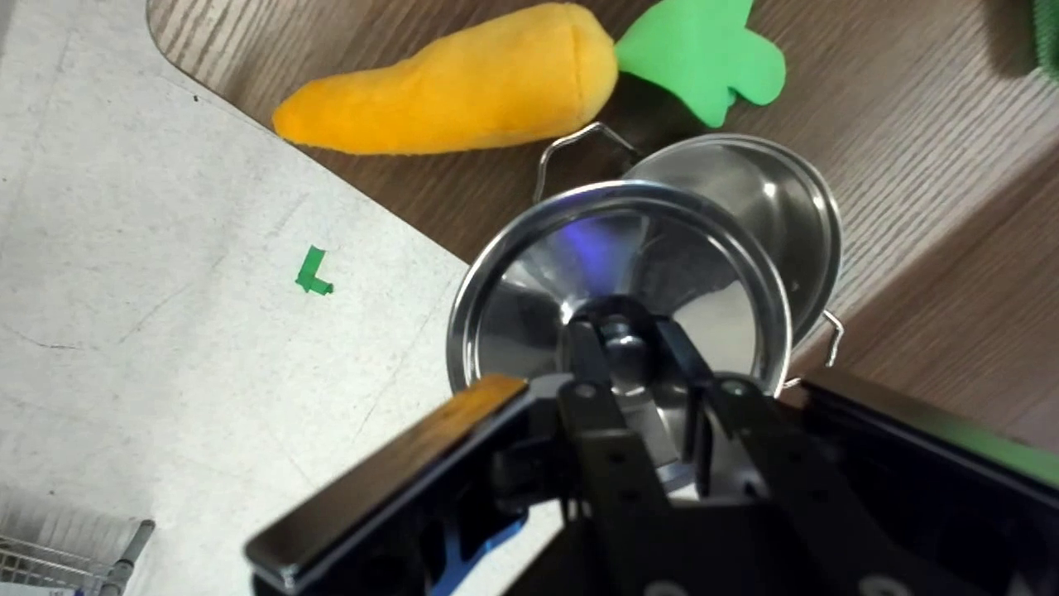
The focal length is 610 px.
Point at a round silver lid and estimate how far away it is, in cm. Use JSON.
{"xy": [626, 237], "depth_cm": 16.7}
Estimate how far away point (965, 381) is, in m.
0.278
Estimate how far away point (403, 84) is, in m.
0.181
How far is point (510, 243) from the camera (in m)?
0.167
